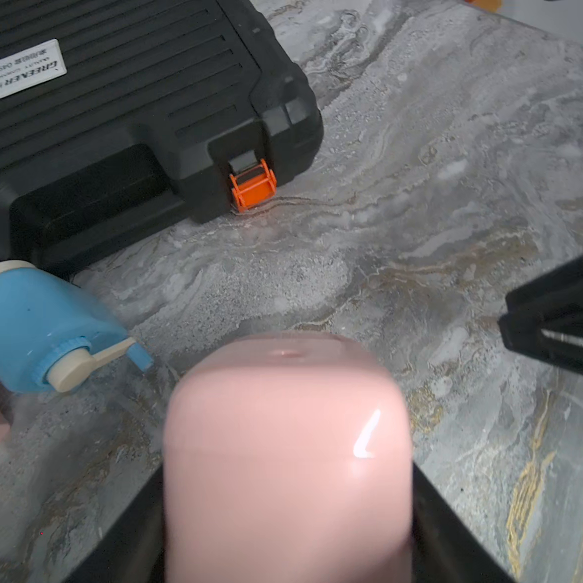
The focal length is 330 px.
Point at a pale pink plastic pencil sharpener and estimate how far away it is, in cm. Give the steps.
Pixel: (289, 452)
Edges: (163, 464), (412, 464)
Apparent span = 412 - 163 = 249 px
Physical span ≈ 5.1 cm
Distance from the camera = focal length × physical span / apparent span = 330 × 5.1 / 249 = 6.8 cm
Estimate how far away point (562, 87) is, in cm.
32.6
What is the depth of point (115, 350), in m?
0.233
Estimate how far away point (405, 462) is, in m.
0.069
